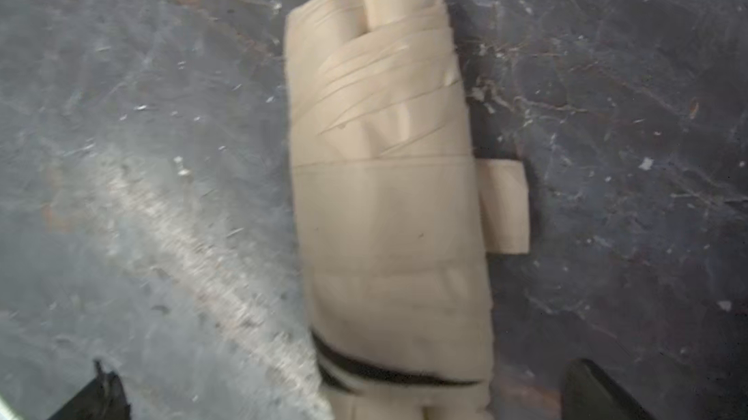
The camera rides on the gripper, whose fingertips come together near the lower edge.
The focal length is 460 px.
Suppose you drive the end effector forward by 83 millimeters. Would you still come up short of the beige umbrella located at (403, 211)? No.
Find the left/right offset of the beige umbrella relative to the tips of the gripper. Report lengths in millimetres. 19 millimeters right.
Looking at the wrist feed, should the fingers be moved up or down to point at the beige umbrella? Up.
